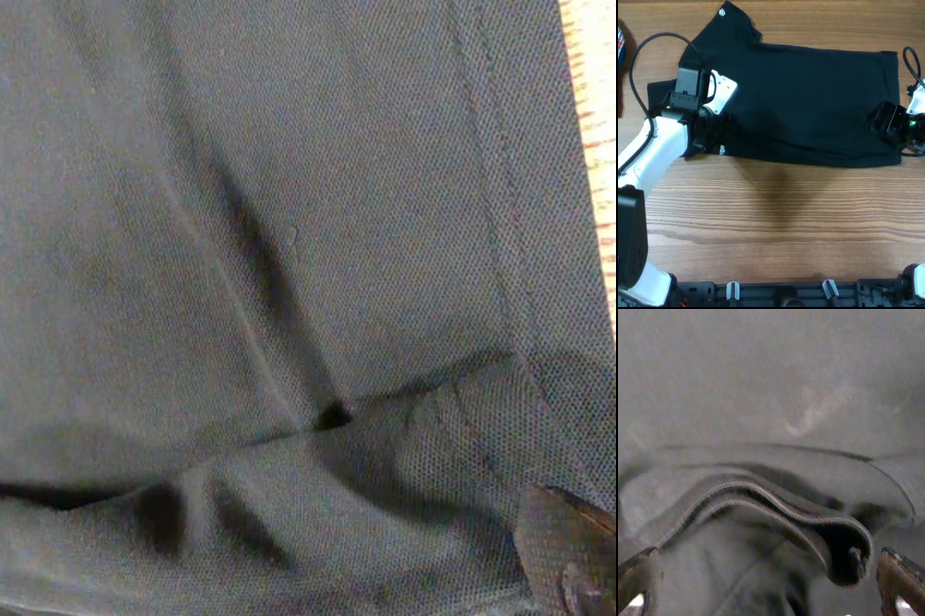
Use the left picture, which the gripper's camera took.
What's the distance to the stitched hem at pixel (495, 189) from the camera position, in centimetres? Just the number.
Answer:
11.6
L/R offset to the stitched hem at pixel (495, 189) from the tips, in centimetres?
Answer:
4.8 right
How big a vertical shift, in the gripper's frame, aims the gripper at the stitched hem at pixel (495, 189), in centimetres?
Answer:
4.5 up
